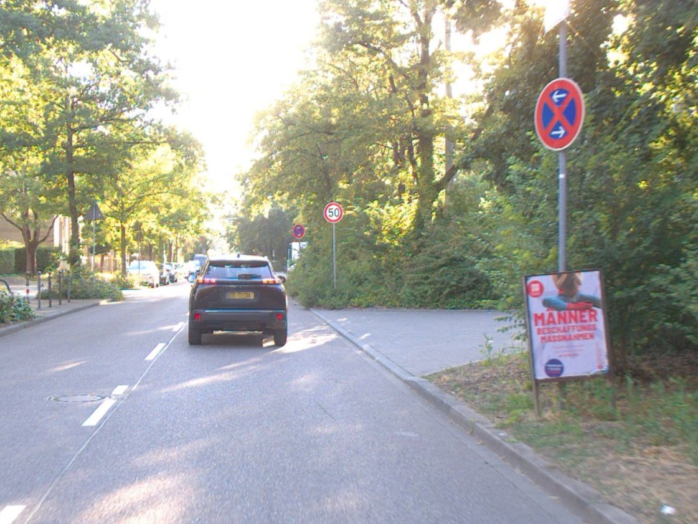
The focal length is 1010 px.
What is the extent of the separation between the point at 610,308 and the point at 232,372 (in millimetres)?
5788

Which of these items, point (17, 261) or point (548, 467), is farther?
point (17, 261)

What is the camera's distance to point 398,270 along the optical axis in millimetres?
30633

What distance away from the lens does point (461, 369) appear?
13369 mm

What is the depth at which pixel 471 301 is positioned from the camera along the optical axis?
1083 inches

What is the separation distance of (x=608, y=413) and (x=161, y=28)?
1632 cm

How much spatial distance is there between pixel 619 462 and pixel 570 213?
3899 mm

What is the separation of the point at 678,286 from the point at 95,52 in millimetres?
14809

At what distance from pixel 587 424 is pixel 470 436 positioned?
3.42ft

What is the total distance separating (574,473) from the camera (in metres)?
7.05

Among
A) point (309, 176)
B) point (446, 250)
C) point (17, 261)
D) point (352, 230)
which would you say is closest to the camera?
point (446, 250)

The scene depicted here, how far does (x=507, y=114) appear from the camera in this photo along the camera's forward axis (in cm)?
1257

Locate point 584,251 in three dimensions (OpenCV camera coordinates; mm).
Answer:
(2384, -106, 10432)

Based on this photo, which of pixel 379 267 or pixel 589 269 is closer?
pixel 589 269

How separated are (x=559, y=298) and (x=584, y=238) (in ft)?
4.40

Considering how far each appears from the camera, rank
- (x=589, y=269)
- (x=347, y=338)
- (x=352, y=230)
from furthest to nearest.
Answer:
(x=352, y=230), (x=347, y=338), (x=589, y=269)

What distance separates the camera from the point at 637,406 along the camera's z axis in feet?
28.1

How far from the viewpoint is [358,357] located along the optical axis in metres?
15.8

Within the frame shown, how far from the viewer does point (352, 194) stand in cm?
3779

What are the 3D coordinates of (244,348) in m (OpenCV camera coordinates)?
(-1.79, 1.41, 17.12)

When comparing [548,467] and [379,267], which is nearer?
[548,467]

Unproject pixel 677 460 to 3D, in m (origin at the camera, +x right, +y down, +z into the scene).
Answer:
(2.19, 1.26, 6.93)

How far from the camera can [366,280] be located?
103ft
